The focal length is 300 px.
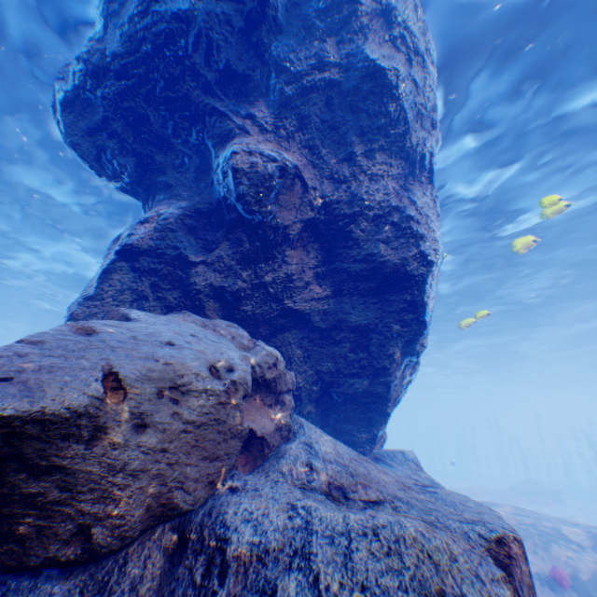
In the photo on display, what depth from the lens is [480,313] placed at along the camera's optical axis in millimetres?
9484

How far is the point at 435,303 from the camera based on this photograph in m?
20.5

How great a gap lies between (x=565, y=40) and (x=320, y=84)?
6.77 meters

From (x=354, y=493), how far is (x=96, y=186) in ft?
46.3

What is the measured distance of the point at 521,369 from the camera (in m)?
36.3

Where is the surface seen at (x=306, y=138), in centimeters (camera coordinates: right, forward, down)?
(14, 531, -285)

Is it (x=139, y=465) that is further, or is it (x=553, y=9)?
(x=553, y=9)

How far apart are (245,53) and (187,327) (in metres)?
4.59

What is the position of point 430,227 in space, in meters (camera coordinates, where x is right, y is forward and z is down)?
(2.49, 5.62, -1.34)

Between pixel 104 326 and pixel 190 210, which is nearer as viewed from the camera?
pixel 104 326

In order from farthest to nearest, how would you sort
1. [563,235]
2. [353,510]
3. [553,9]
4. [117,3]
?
[563,235]
[553,9]
[117,3]
[353,510]

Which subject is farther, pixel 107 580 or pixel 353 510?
pixel 353 510

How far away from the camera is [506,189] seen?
1125cm

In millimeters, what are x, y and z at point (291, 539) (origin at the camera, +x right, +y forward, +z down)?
(-46, 1969, 1590)

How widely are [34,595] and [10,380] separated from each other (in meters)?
1.23

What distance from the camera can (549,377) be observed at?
39.2 meters

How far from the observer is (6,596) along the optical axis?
1.68 meters

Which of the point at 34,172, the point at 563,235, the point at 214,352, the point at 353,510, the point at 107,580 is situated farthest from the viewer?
the point at 563,235

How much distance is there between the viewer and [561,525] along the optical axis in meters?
9.18

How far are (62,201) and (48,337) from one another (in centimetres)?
1419

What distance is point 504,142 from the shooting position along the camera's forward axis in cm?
951

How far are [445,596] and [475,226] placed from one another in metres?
14.3

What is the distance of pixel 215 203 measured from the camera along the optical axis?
5012mm
